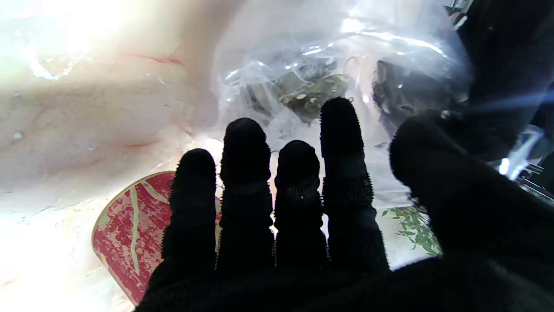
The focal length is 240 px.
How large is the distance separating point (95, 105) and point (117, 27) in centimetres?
5.2

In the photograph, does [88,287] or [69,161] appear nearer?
[69,161]

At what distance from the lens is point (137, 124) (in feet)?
0.60

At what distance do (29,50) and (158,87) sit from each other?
73 millimetres

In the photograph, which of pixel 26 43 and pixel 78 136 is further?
pixel 78 136

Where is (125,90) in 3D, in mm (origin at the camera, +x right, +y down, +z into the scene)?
(-110, -44, 166)

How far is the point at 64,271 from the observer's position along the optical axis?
184 mm

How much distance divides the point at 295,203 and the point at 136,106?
5.85 inches

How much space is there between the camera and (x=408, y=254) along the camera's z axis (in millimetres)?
549

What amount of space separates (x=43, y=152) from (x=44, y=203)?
0.04 metres

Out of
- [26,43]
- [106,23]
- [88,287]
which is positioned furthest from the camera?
[88,287]

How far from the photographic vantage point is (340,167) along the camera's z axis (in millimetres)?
98

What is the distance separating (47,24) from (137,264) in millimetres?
154

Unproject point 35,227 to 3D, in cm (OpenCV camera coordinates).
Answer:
(-16.4, 5.0, 15.5)

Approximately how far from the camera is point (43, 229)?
0.524 feet

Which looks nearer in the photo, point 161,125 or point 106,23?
point 106,23

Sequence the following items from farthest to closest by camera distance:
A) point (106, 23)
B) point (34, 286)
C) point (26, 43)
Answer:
point (34, 286) → point (106, 23) → point (26, 43)

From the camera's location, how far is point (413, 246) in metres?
0.57

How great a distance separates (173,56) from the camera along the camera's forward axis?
0.18 metres

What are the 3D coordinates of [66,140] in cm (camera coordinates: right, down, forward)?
(-13.8, -0.8, 14.9)

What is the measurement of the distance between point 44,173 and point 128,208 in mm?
57

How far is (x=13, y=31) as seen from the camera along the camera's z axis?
0.369ft

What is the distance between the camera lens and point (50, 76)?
0.429 ft
